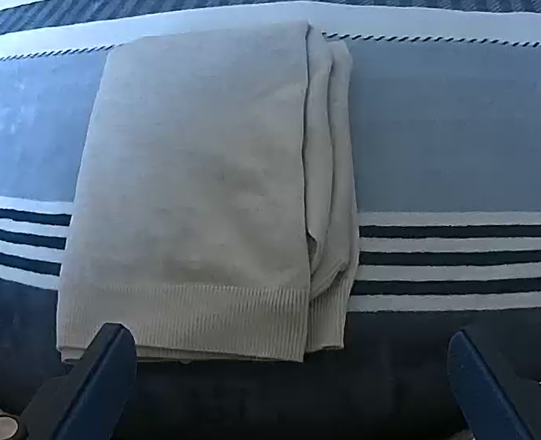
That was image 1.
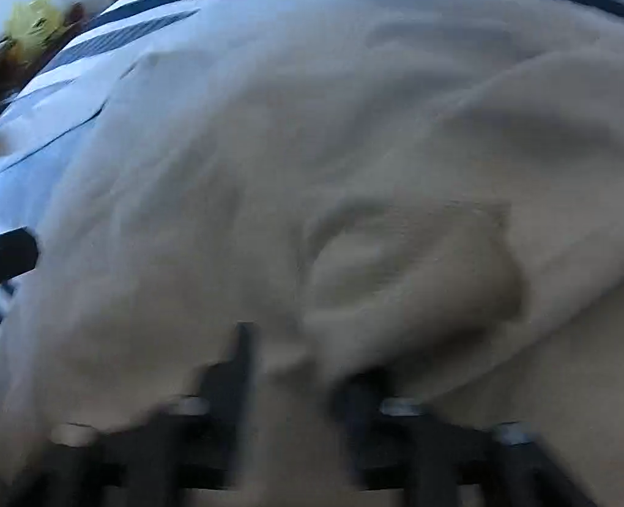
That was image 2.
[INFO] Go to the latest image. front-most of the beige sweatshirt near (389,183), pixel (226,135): The beige sweatshirt near (389,183)
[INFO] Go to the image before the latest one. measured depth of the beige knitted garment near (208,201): 14.6 in
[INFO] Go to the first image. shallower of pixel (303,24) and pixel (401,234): Pixel (401,234)
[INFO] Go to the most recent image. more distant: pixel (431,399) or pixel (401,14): Pixel (401,14)
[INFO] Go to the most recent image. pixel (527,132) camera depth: 7.4 in
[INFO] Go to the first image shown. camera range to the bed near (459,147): 16.4 in
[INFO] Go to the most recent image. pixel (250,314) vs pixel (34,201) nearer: Pixel (250,314)
